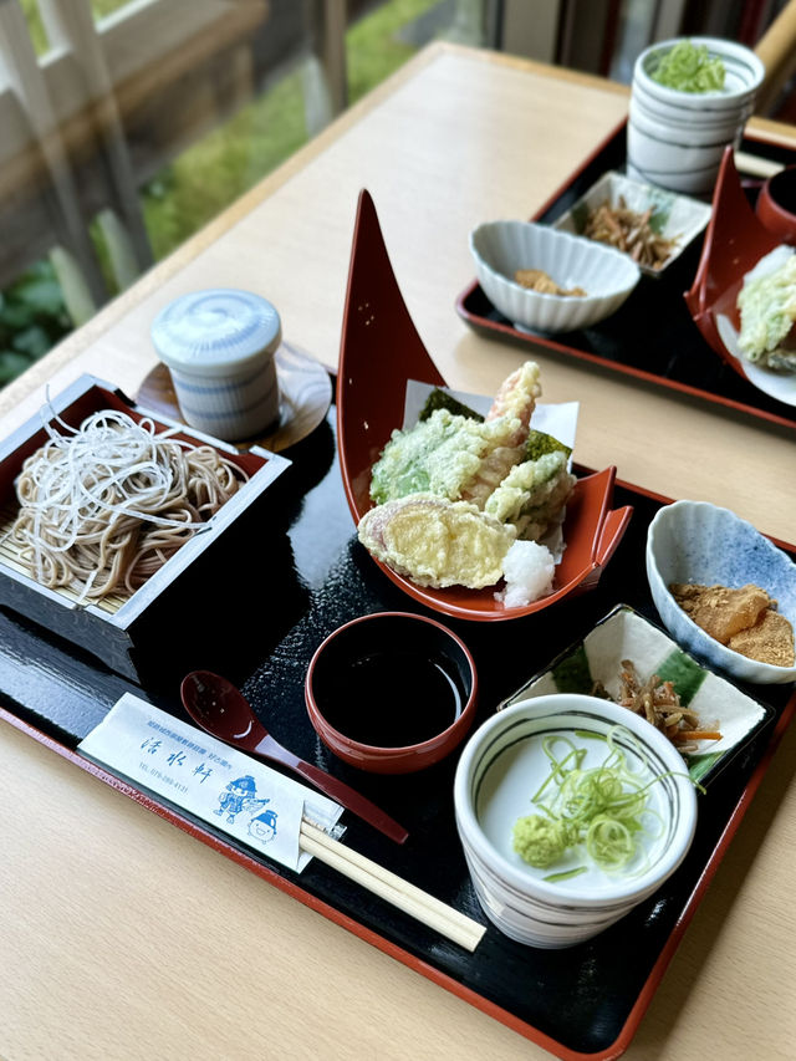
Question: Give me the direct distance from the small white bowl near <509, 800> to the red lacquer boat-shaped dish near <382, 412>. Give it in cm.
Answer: About 23.6 cm.

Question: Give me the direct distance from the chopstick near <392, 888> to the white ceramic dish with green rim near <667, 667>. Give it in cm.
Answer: About 15.0 cm.

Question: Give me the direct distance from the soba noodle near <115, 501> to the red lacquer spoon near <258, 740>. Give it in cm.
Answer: About 13.0 cm.

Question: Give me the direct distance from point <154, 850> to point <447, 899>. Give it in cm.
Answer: About 12.4 cm.

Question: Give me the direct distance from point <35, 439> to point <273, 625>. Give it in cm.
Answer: About 14.4 cm.

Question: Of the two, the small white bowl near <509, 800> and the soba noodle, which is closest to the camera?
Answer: The small white bowl.

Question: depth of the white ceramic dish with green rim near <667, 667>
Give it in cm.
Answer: About 63.0 cm.

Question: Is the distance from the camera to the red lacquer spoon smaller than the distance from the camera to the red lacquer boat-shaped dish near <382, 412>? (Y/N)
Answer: Y.

